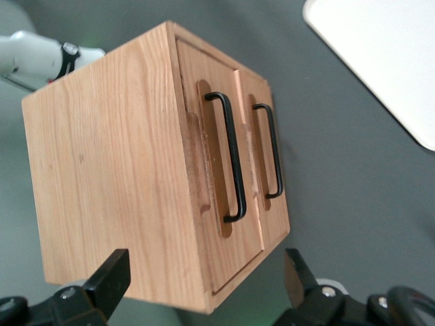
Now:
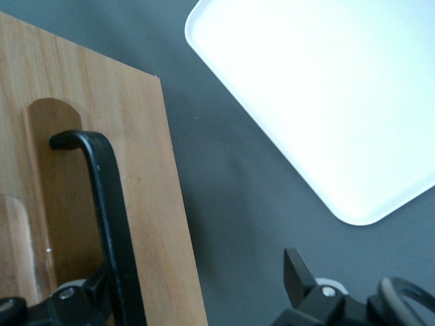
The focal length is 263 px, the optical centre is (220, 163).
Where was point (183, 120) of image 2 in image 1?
[295, 80]
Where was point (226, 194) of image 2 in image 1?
[330, 136]
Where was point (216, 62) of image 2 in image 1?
[329, 35]
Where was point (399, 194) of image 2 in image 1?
out of view
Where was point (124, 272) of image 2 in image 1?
on the gripper
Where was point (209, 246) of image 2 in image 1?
[311, 176]
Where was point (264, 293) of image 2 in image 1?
[356, 208]
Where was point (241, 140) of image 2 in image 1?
[346, 94]
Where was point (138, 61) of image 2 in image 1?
[258, 34]
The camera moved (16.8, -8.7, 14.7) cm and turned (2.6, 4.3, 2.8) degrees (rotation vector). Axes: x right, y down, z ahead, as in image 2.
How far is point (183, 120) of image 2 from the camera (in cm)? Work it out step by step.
Match in image 1: (295, 80)
Lens distortion: small
Corrected for the turn = (295, 80) rotated by (-2.6, -4.3, -2.8) degrees = (270, 91)
Parallax in x = 270 - 183 = 87 px
Pixels from centre = 270 - 220 = 50 px
Depth = (focal length · move right - pixels from centre · move ahead) / parallax = (263 · 16.8 - 50 · 14.7) / 87 = (4418.4 - 735) / 87 = 3683.4 / 87 = 42.3 cm
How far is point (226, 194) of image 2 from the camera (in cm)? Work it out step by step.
Match in image 1: (330, 136)
Lens distortion: small
Corrected for the turn = (330, 136) rotated by (-2.6, -4.3, -2.8) degrees = (306, 144)
Parallax in x = 306 - 226 = 80 px
Pixels from centre = 306 - 220 = 86 px
Depth = (focal length · move right - pixels from centre · move ahead) / parallax = (263 · 16.8 - 86 · 14.7) / 80 = (4418.4 - 1264.2) / 80 = 3154.2 / 80 = 39.4 cm
